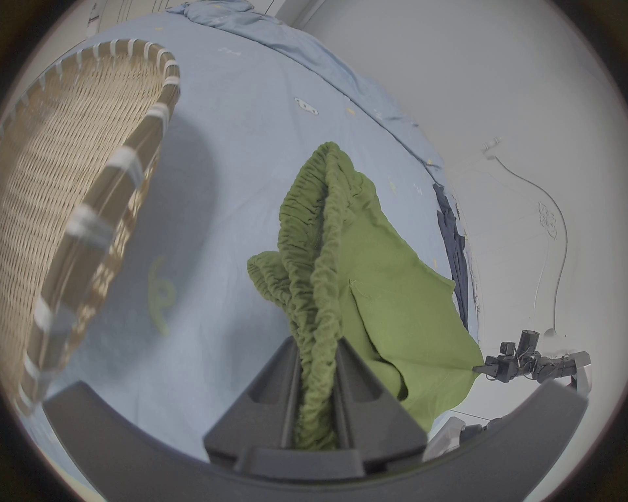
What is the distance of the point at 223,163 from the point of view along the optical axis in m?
0.138

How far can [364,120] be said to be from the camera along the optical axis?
0.401 m

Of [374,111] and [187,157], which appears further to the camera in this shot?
[374,111]

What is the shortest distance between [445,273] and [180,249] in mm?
577

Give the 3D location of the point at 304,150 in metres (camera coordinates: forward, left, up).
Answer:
(0.207, 0.012, 0.134)

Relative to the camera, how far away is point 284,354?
0.071 meters

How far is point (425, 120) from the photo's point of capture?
114.0cm

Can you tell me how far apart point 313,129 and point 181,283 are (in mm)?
274

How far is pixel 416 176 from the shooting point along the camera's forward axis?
0.510m

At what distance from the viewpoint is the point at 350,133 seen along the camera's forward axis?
12.07 inches

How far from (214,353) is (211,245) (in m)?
0.079

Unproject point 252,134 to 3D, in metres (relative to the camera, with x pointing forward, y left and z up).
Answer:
(0.167, 0.070, 0.136)

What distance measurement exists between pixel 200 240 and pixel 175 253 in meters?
0.021

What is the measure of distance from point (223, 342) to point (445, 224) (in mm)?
756

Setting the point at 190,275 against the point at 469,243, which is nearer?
the point at 190,275

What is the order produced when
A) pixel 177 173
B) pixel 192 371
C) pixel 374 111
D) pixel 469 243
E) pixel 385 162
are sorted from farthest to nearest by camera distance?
1. pixel 469 243
2. pixel 374 111
3. pixel 385 162
4. pixel 177 173
5. pixel 192 371

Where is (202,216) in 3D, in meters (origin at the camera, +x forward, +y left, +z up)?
(0.117, 0.088, 0.027)

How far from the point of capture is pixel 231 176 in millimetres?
140

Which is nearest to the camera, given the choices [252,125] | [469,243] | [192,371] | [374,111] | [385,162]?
[192,371]

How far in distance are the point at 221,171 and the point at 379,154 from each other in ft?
1.206

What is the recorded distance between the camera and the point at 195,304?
99 millimetres

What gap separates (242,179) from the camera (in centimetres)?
14.6
